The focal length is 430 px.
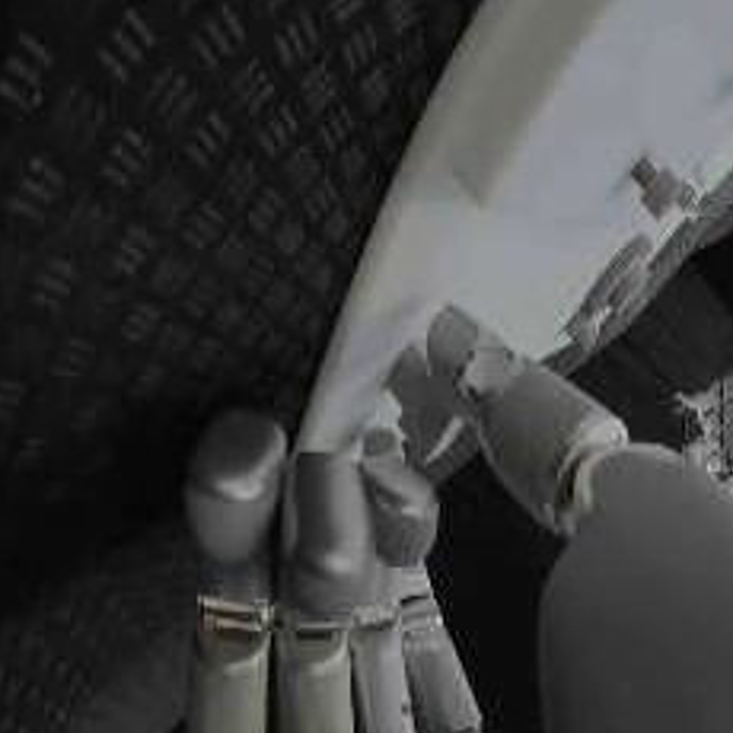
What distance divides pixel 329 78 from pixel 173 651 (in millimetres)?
173

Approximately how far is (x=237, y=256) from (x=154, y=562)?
0.253ft

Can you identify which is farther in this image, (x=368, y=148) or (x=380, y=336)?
(x=380, y=336)

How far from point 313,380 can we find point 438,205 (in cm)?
4.9

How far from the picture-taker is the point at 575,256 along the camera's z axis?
177 mm

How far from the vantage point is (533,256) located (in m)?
0.14

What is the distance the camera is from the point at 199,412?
0.305 feet

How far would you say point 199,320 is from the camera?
0.257 feet

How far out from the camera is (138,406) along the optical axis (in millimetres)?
79

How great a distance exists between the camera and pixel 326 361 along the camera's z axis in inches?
4.34

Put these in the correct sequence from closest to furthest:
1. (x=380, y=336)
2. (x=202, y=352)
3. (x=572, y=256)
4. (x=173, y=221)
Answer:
(x=173, y=221) → (x=202, y=352) → (x=380, y=336) → (x=572, y=256)

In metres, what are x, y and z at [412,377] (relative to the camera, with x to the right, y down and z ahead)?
(0.013, 0.003, 0.126)

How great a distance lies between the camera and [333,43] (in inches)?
2.38

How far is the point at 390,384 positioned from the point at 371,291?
0.04 metres

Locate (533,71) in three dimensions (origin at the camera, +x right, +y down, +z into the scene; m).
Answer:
(0.025, -0.041, 0.064)

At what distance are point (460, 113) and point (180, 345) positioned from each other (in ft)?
0.19

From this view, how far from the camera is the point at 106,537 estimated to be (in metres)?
0.09

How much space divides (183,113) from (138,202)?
0.01 m

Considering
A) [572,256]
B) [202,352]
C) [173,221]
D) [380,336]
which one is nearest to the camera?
[173,221]

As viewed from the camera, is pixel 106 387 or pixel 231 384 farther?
pixel 231 384

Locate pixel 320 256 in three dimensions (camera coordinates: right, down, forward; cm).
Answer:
(-1.0, -1.8, 9.0)

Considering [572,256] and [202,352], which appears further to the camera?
[572,256]

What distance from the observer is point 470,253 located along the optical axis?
0.12 metres
